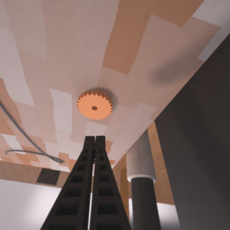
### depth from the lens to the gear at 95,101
~16.7 cm.

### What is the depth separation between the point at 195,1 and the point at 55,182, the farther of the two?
~197.6 cm.

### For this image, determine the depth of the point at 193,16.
~10.8 cm.

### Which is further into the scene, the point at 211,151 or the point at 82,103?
The point at 211,151.

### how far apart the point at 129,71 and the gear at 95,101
~6.0 cm.

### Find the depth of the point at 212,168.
~39.6 cm.

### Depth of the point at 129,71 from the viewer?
~14.5 cm.

